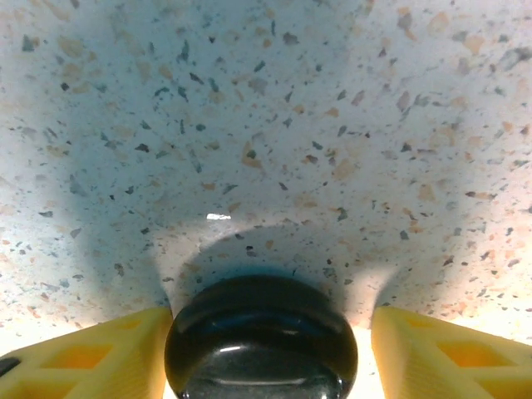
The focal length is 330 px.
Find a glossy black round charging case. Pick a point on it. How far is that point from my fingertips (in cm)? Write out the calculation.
Where the fingertips would meet: pixel (272, 323), depth ≈ 9.3 cm
Glossy black round charging case: pixel (259, 337), depth ≈ 7.2 cm
Forward = object depth - fingertip depth = 7.2 - 9.3 = -2.1 cm
Right of the fingertips ≈ -0.3 cm
Down from the fingertips ≈ -0.5 cm
Distance = √(forward² + right² + down²) = √((-2.1)² + (-0.3)² + (-0.5)²) = 2.2 cm
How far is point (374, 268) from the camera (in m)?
0.08
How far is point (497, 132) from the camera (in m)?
0.07
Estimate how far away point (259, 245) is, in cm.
8.1
